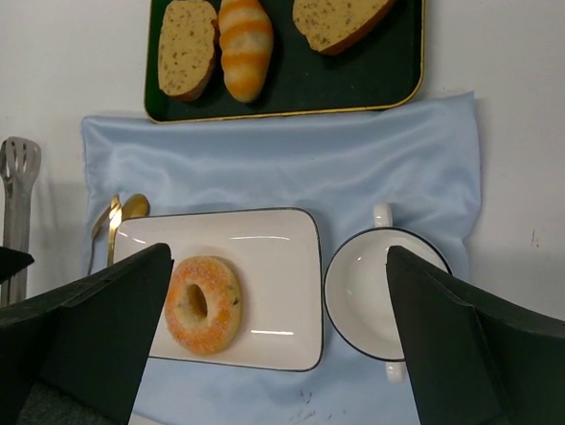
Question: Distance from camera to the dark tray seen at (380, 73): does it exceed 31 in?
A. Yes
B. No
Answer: B.

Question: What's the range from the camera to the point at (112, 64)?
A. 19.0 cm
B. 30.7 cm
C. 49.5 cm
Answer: C.

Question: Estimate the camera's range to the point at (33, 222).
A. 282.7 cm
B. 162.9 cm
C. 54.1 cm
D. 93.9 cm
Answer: C.

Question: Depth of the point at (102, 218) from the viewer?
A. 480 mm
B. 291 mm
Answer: A.

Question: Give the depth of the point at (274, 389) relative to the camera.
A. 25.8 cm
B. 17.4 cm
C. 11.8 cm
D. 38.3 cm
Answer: D.

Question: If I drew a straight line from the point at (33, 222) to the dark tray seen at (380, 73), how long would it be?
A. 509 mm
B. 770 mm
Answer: A.

